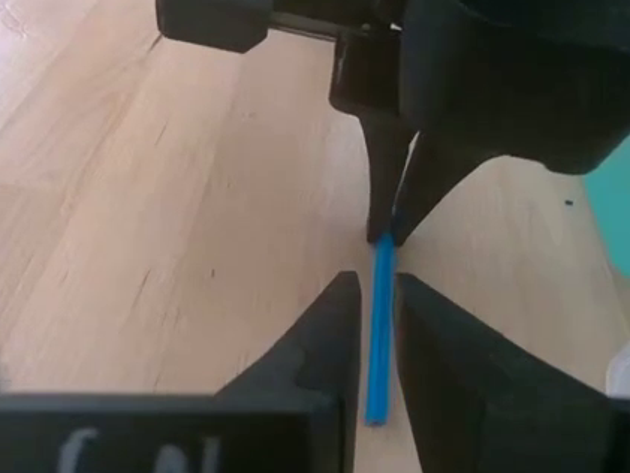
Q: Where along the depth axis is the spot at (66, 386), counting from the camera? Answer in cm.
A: 15.6 cm.
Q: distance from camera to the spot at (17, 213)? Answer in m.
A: 0.192 m.
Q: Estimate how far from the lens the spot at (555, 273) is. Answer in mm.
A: 222 mm.
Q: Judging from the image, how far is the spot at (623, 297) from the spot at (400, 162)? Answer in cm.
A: 12.5 cm.
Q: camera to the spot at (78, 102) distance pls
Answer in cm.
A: 23.3 cm.
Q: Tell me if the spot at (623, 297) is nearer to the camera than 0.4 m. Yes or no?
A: Yes.
